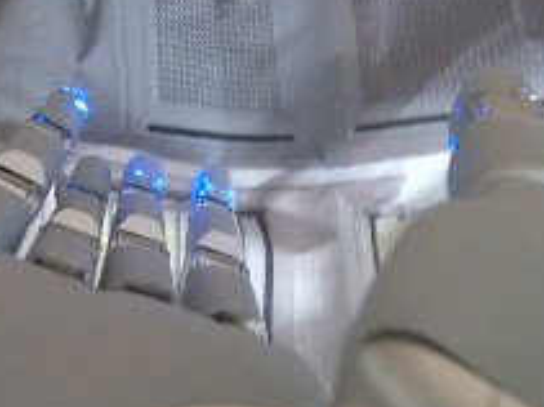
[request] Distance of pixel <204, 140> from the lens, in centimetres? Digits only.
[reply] 49.7
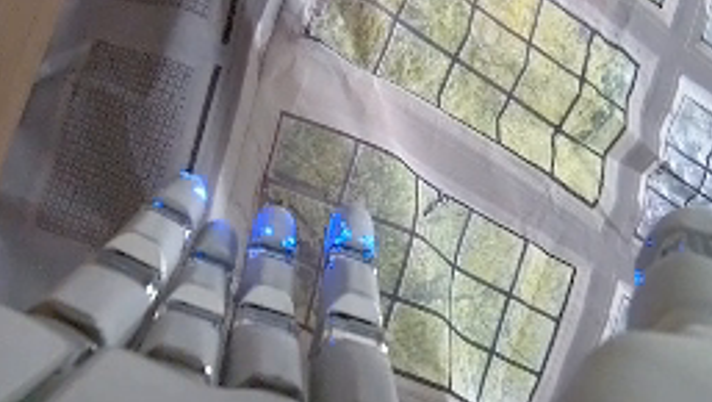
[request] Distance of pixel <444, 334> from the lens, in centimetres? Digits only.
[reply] 54.3
